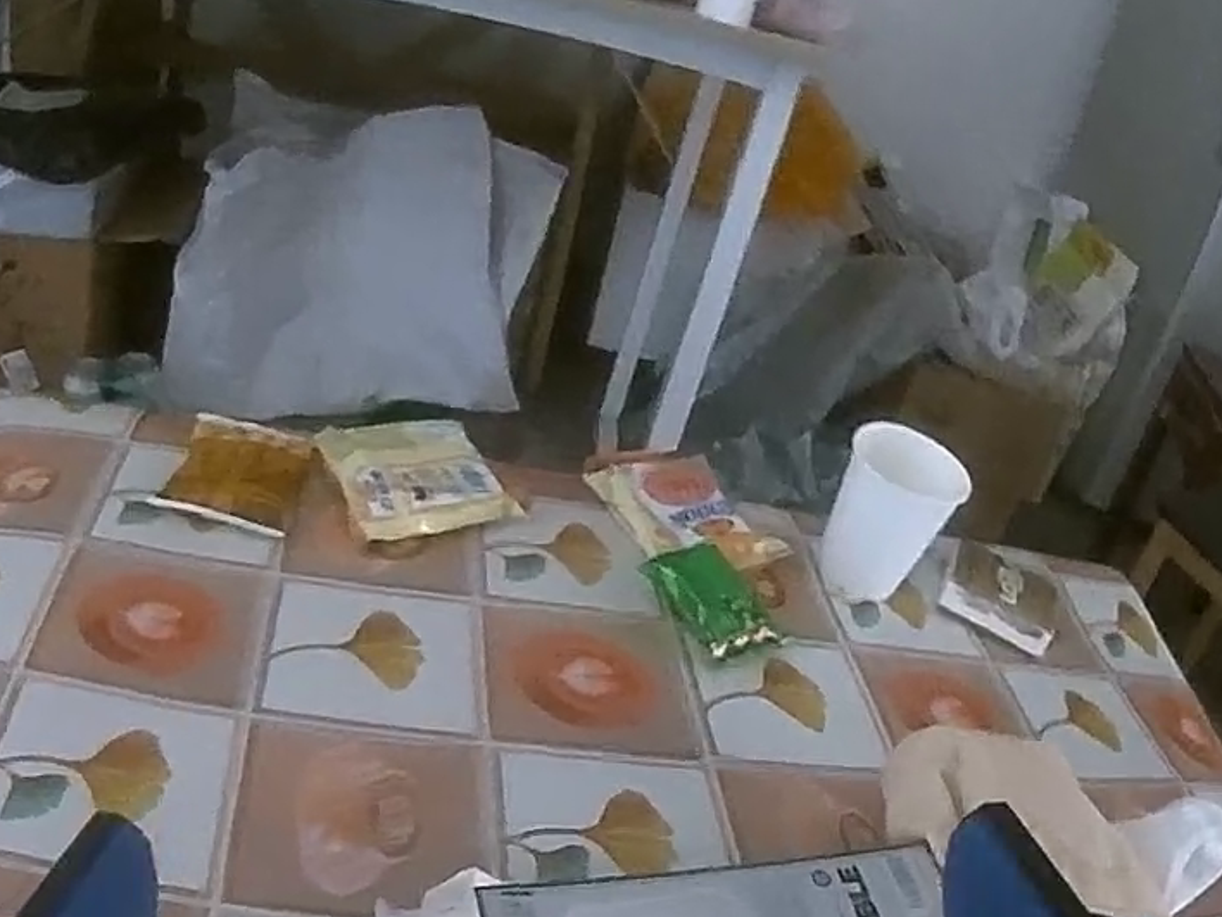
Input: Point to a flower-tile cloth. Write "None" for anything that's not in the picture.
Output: (x=235, y=683)
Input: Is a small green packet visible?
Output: Yes
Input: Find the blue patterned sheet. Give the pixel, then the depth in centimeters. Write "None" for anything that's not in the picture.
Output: None
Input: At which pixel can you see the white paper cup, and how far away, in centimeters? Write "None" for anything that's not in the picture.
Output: (x=886, y=506), 55.9 centimetres
